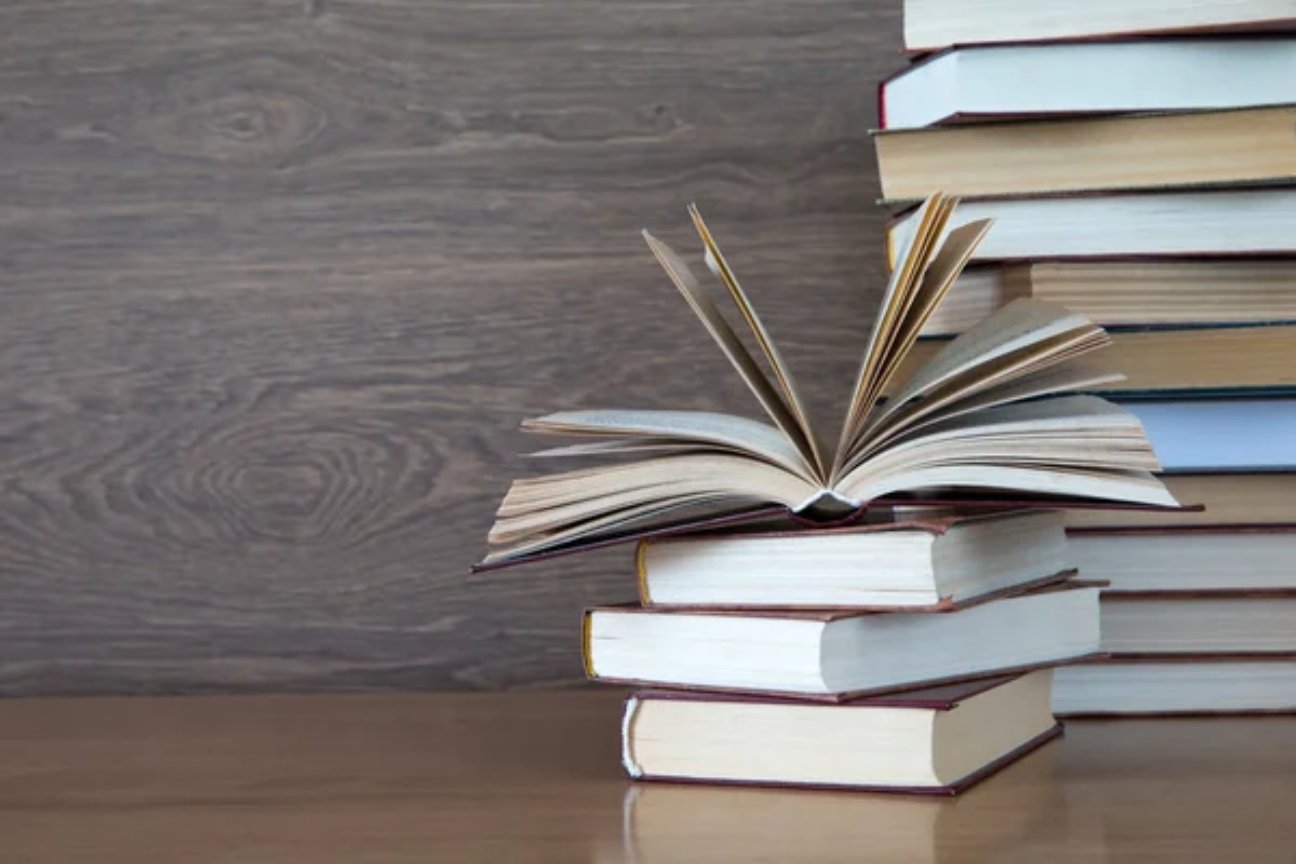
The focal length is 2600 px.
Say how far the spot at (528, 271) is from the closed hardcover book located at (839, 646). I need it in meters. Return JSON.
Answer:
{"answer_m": 0.39}
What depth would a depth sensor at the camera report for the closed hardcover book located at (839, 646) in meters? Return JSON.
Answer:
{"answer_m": 0.98}
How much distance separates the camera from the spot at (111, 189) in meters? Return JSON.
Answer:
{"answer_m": 1.32}
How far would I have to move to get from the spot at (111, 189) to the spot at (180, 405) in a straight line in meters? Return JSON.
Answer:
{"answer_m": 0.12}
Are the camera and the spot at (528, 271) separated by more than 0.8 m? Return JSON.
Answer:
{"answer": true}
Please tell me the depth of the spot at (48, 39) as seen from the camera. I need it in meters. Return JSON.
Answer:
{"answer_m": 1.32}
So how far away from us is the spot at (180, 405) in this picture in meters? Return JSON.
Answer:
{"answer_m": 1.32}
